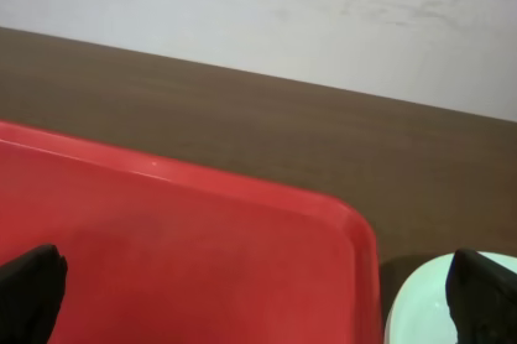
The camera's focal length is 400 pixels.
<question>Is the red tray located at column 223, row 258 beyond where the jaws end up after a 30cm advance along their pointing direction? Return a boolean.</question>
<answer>False</answer>
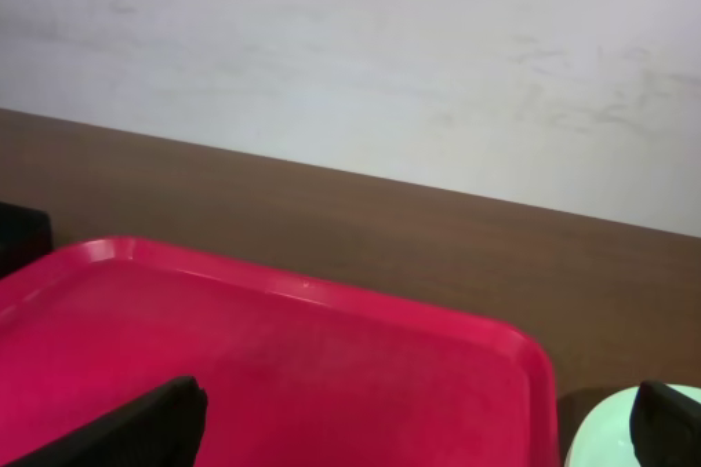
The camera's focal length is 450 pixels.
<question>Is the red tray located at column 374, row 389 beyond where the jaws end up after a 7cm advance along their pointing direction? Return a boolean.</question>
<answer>True</answer>
